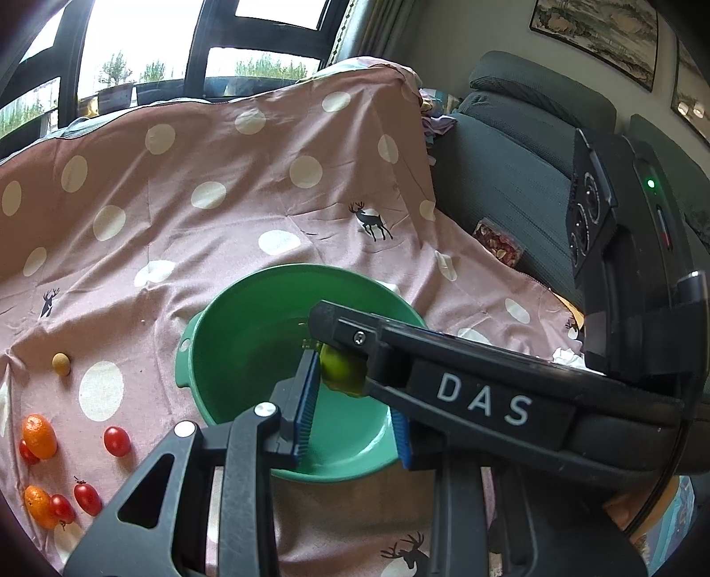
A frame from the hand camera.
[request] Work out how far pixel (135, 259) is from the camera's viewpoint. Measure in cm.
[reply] 30.6 cm
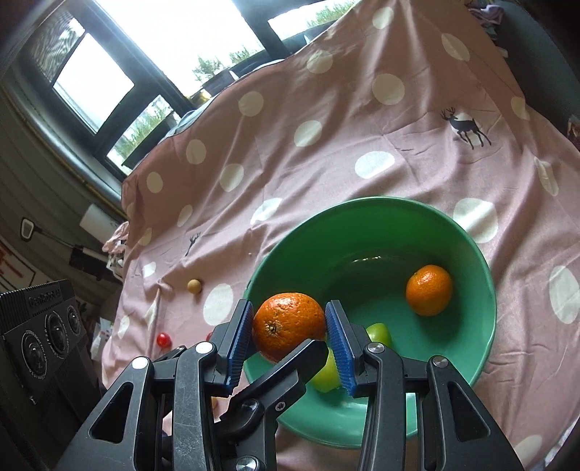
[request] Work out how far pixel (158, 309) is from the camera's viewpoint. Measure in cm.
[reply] 37.6 cm
